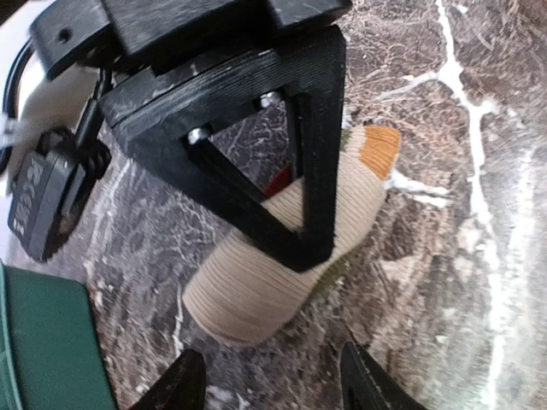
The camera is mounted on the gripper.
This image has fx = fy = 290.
Horizontal side of the green bin seen at (52, 369) where the fingertips appear: right
For the sock seen at (242, 295) to get to the green bin seen at (52, 369), it must be dragged across the image to the left.
Vertical direction in the photo, the green bin seen at (52, 369) to the sock seen at (242, 295): up.
